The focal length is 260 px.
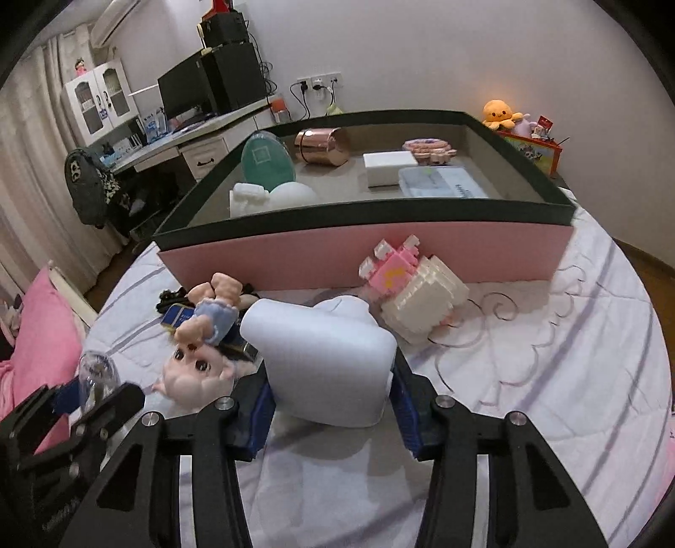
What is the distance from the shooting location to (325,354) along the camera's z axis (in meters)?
0.08

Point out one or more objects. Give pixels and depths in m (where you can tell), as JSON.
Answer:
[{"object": "desk", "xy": [198, 139], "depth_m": 0.919}, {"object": "bed", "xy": [549, 380]}]

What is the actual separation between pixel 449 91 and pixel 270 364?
4.407ft

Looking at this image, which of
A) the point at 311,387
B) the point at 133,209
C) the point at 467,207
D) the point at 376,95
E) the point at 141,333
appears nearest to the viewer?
the point at 311,387

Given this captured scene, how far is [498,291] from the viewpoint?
5.51 inches

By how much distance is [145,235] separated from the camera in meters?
1.59

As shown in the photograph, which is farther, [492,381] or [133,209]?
[133,209]

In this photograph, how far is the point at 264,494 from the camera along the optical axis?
0.297 ft

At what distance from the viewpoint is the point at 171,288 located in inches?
7.74

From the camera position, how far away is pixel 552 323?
115 mm

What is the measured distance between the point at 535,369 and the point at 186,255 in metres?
0.22

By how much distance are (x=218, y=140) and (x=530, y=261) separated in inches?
45.74

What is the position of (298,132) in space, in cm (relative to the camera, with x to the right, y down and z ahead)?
(-4.4, -20.2, 29.1)

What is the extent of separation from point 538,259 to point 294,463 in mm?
179

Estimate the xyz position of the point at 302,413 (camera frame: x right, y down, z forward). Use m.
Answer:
(-0.012, 0.052, 0.100)

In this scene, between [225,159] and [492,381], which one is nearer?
[492,381]

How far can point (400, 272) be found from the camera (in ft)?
0.40

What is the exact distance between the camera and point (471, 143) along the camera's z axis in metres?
0.24
